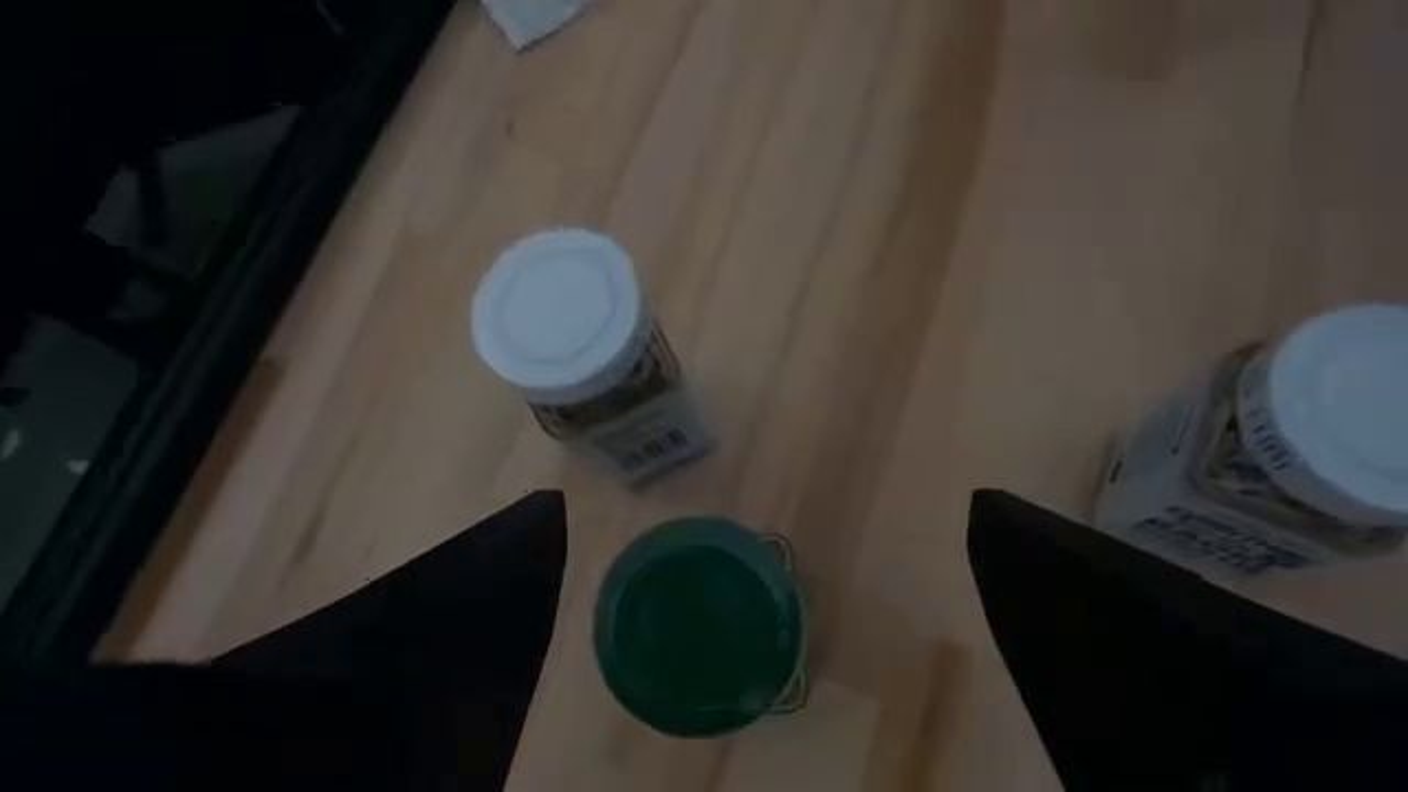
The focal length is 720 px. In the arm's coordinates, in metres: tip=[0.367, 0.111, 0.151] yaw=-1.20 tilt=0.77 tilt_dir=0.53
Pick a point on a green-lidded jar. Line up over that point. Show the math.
Green-lidded jar: pixel (700, 621)
Spot straight below the gripper: (790, 575)
Offset right in the picture ≈ -0.018 m
Offset up in the picture ≈ -0.009 m
Picture right, in the arm's axes = (cos(yaw), sin(yaw)) = (cos(-1.20), sin(-1.20)) = (0.362, -0.932)
Picture up, in the arm's axes = (-sin(yaw), cos(yaw)) = (0.932, 0.362)
Move = offset right × picture right + offset up × picture up = -0.018 × (0.362, -0.932) + (-0.009) × (0.932, 0.362) = (-0.015, 0.014) m
New position = tip + move = (0.367, 0.111) + (-0.015, 0.014) = (0.352, 0.125) m
Distance to move = √((-0.015)² + 0.014²) = 0.021 m
Lined up already (within 0.02 m)? 0.021 ≥ 0.02, so no
